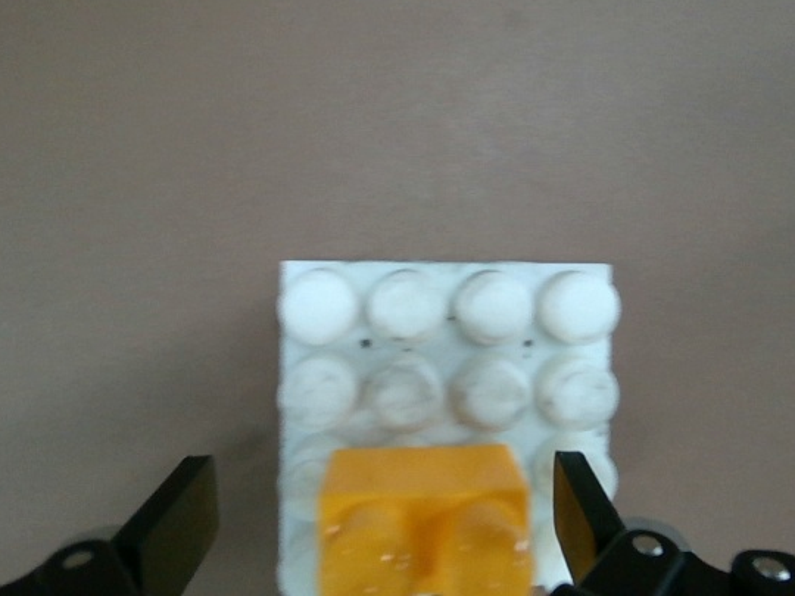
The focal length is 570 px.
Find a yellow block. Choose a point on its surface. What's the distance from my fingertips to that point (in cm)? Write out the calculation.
Where the fingertips would meet: at (388, 464), depth ≈ 16.4 cm
Yellow block: at (420, 527), depth ≈ 16.5 cm
Ahead = object depth − fingertip depth = 16.5 − 16.4 = 0.1 cm
Right of the fingertips ≈ 0.9 cm
Down from the fingertips ≈ 1.9 cm
Total distance = √(ahead² + right² + down²) = √(0.1² + 0.9² + 1.9²) = 2.1 cm
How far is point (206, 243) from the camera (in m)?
0.22
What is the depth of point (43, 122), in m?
0.22
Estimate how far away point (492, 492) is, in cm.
17.0
